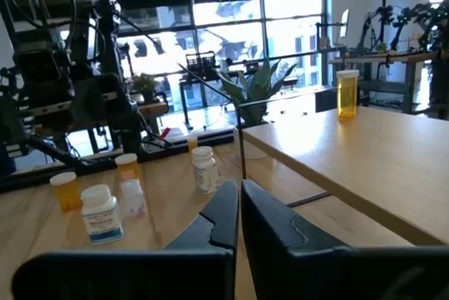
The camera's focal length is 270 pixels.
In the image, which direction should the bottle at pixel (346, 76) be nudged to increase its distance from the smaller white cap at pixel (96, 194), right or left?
right

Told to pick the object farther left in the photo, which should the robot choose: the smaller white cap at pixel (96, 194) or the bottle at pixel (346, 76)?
the smaller white cap

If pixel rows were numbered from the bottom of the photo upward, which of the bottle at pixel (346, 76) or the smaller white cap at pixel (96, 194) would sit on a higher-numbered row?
the bottle

